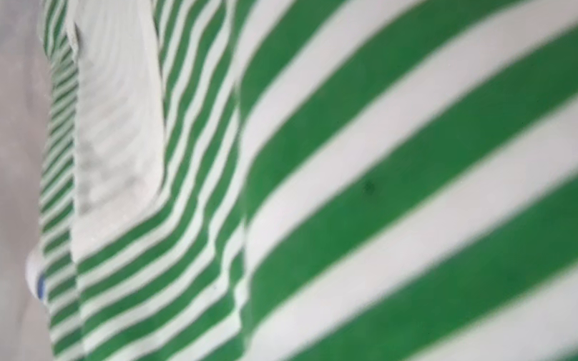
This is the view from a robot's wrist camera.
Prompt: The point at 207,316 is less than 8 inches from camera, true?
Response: Yes

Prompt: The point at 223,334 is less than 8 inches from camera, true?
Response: Yes

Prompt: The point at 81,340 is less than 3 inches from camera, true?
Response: No

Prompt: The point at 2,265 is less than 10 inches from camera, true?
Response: No

